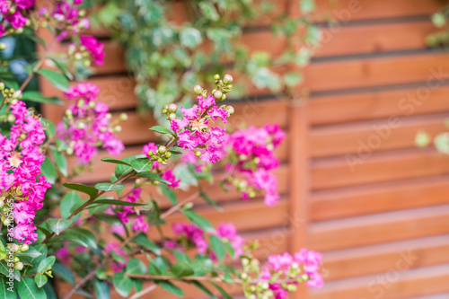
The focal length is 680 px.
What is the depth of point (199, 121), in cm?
78.1
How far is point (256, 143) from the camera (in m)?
1.075
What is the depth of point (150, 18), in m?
1.284
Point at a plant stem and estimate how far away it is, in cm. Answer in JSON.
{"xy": [91, 202], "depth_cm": 87.0}
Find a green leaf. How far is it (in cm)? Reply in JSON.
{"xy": [117, 202], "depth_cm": 85.0}
